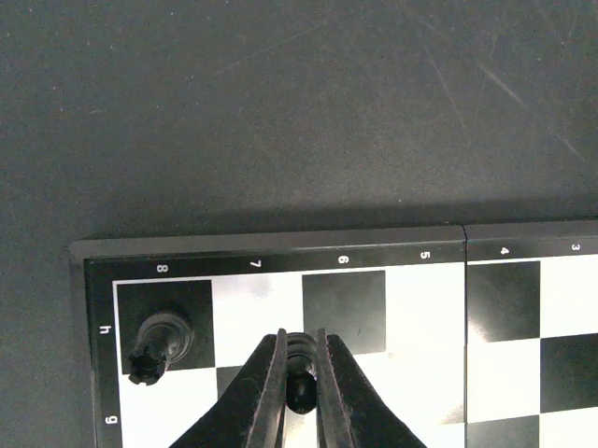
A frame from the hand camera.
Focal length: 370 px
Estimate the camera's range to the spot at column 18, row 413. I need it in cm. 13.5
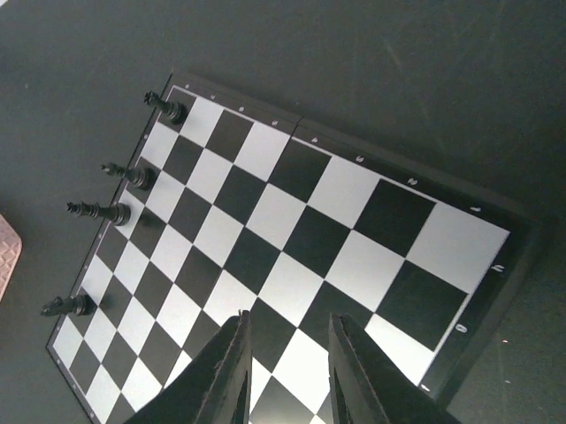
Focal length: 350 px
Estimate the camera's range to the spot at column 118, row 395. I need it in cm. 25.6
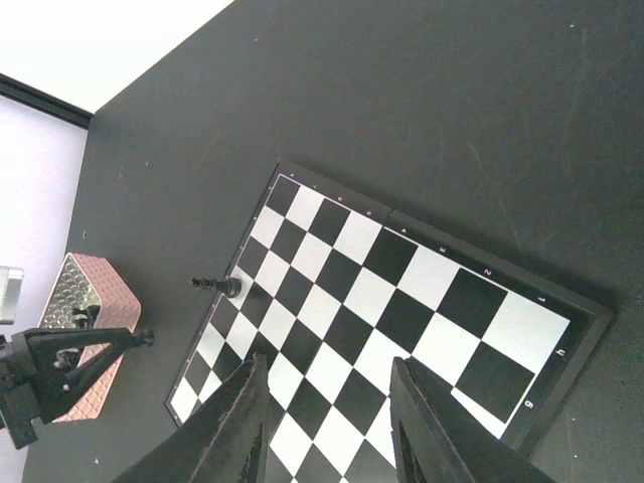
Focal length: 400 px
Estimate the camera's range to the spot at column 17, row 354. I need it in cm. 28.5
